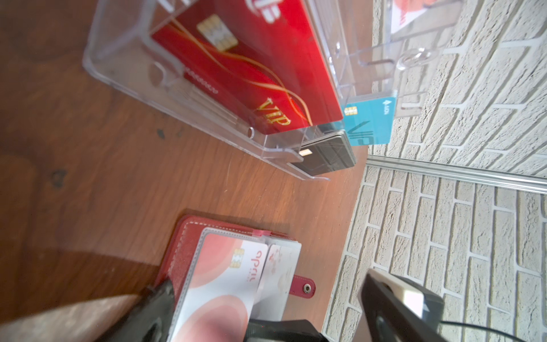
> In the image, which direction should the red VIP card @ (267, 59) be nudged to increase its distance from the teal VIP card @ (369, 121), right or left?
left
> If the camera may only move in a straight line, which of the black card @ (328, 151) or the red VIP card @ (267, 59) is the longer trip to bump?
the black card
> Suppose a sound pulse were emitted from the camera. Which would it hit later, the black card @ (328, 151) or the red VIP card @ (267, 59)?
the black card
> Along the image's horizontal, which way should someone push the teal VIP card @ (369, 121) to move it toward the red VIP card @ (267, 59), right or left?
left
